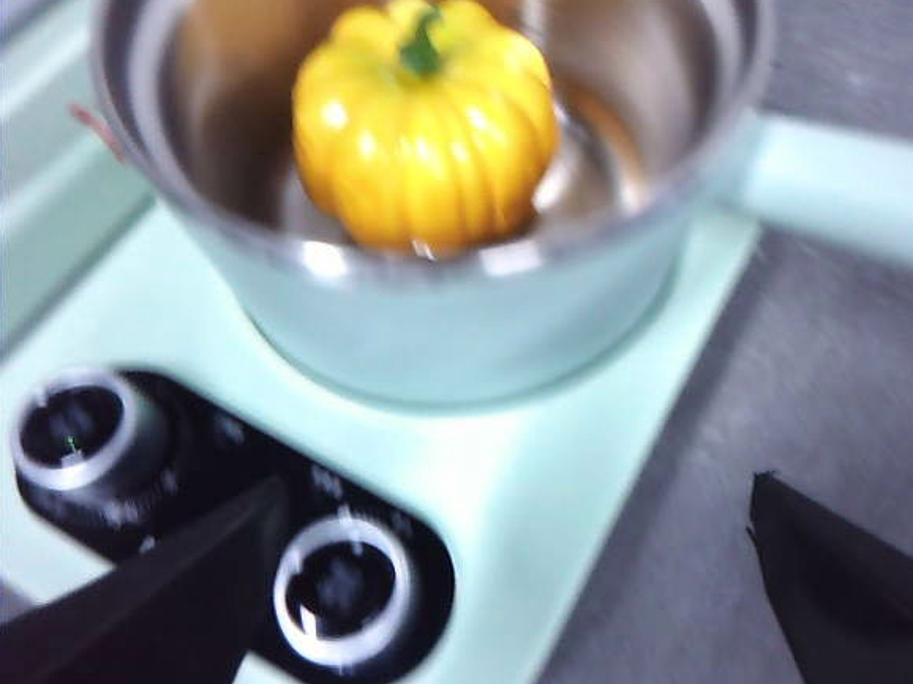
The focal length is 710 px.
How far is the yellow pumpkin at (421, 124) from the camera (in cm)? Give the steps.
Physical span: about 7.8 cm
Edge pixels: (293, 124), (556, 124)
Span in the image = 556 - 293 = 263 px
Depth = focal length * physical span / span in the image = 710 * 7.8 / 263 = 21.1 cm
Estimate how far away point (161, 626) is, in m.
0.087
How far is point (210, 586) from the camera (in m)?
0.098
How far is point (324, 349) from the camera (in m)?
0.186
